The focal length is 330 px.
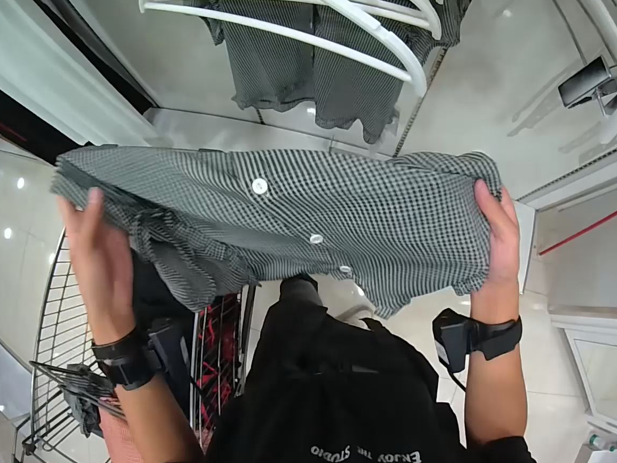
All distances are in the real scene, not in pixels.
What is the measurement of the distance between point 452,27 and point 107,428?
948mm

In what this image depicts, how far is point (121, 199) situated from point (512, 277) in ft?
1.332

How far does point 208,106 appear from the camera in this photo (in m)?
1.272

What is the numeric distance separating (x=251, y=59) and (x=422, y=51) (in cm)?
33.9

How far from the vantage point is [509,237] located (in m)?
0.244

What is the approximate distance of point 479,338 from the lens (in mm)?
296

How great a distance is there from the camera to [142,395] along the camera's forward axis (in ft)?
0.898

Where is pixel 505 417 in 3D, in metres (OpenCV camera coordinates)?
(0.214, 0.206, 0.272)

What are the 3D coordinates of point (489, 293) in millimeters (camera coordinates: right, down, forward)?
(175, 59, 280)

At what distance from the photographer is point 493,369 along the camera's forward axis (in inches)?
11.44

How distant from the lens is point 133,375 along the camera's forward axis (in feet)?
0.895

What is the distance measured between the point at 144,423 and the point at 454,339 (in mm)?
338

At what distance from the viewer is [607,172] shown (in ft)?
2.361

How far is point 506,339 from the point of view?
0.279 m

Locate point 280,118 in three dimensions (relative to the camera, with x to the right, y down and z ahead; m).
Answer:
(-0.125, -0.462, 1.287)

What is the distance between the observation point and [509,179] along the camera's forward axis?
1133mm
